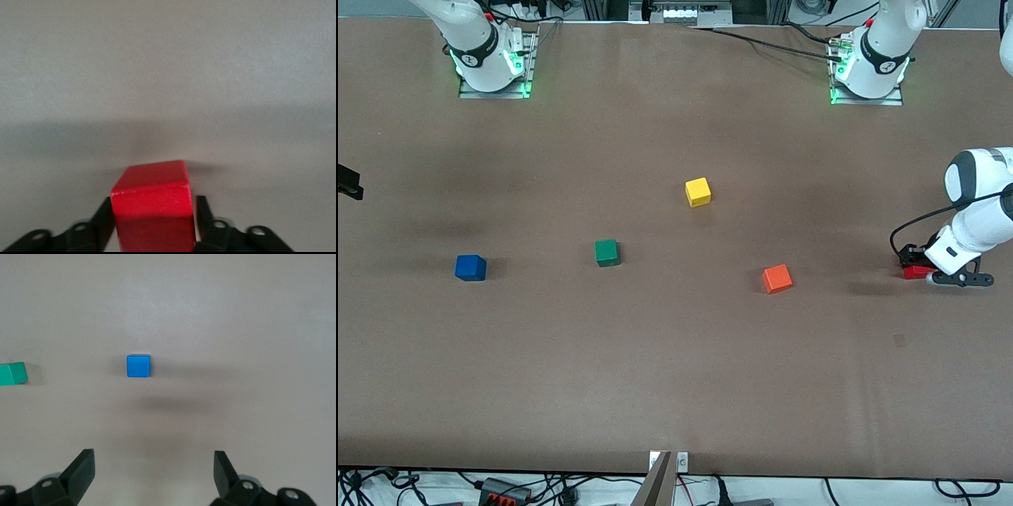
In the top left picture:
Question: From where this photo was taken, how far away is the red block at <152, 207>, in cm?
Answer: 12.0 cm

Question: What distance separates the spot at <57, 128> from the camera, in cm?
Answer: 15.9 cm

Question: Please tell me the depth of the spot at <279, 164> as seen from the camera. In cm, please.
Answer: 16.1 cm

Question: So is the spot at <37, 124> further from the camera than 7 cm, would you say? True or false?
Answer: true

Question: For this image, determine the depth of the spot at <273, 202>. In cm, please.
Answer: 16.6 cm

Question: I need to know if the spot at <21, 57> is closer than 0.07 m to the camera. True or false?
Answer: false

